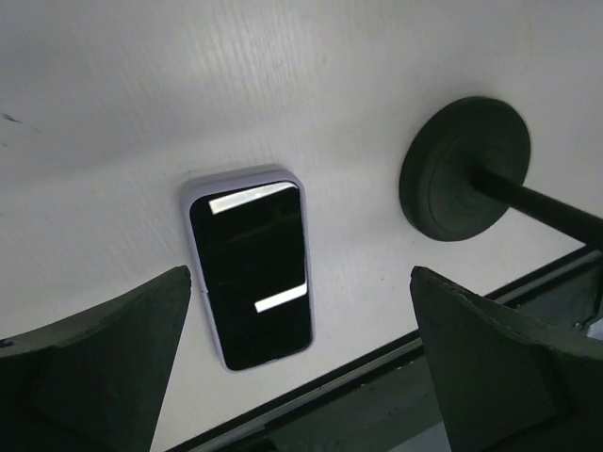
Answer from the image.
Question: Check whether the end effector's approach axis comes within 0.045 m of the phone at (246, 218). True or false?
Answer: False.

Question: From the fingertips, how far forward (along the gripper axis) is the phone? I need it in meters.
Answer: About 0.072 m.

